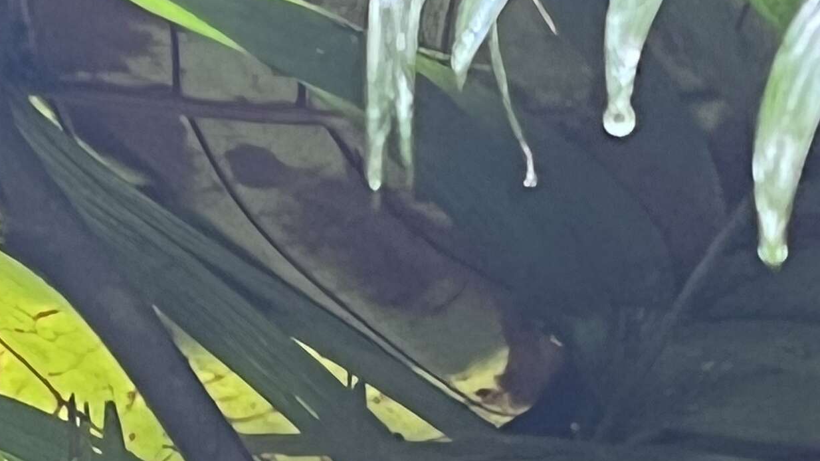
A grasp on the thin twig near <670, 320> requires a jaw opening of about 0.4 centimeters.
